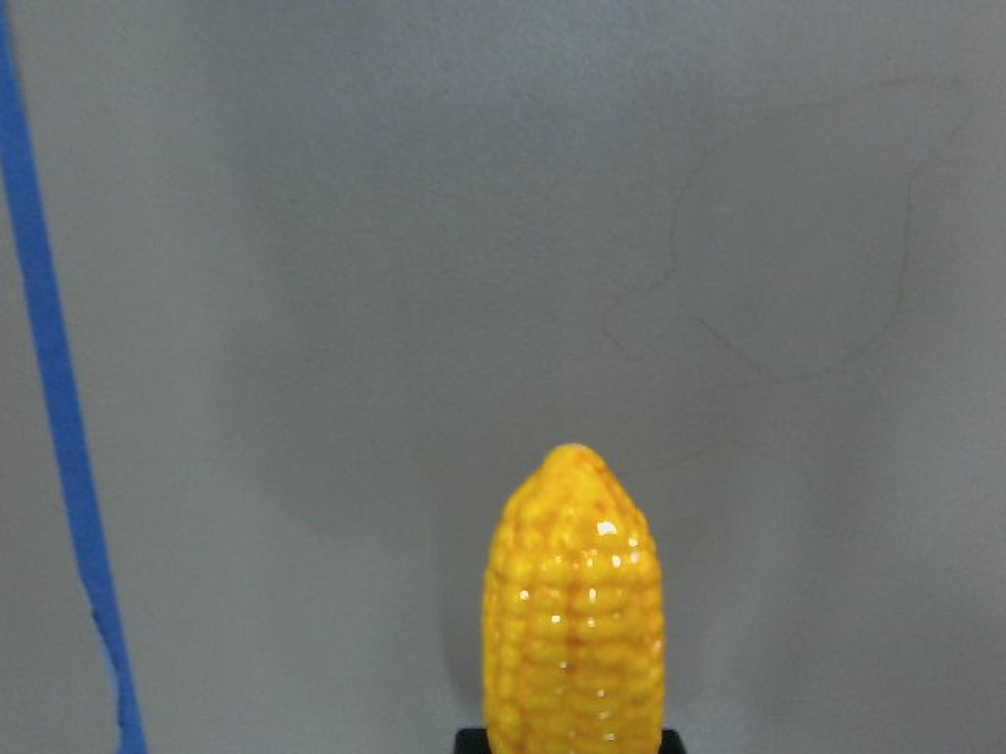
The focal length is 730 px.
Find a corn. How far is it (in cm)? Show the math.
Position in the image: (571, 597)
Edge pixels: (483, 599), (660, 599)
Size in the image = 660 - 483 = 177 px
Real size ≈ 3.5 cm
Distance from the camera = focal length * real size / size in the image = 730 * 3.5 / 177 = 14.4 cm
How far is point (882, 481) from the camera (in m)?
0.20
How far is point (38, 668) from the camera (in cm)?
21.8
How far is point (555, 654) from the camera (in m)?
0.13
